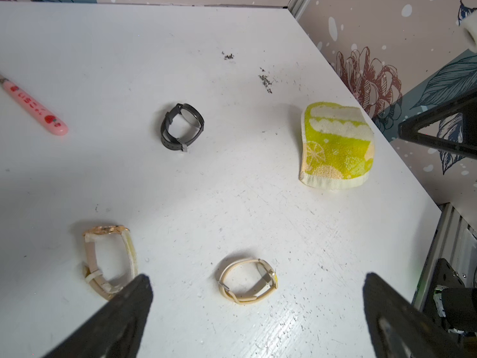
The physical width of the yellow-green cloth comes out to 5 in.
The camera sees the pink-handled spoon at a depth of 10 in.
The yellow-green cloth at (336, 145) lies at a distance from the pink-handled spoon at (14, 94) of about 17 in.
